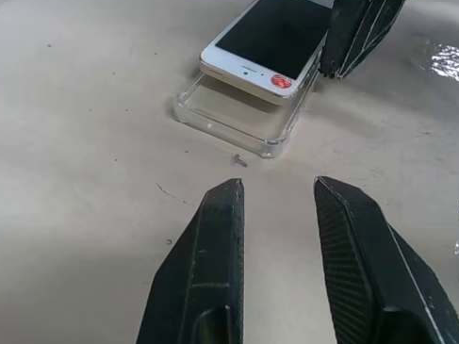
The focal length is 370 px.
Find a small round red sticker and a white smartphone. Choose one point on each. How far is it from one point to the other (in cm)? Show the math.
Small round red sticker: pixel (279, 80), depth ≈ 19.5 cm
White smartphone: pixel (267, 50), depth ≈ 20.9 cm
Offset across the image ≈ 2.1 cm
Depth offset = 20.9 − 19.5 = 1.4 cm
Straight-line distance = √(offset across the image² + depth offset²) = √(2.1² + 1.4²) = 2.5 cm
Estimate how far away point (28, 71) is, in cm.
18.9
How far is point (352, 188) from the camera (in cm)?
8.7
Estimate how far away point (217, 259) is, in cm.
6.7
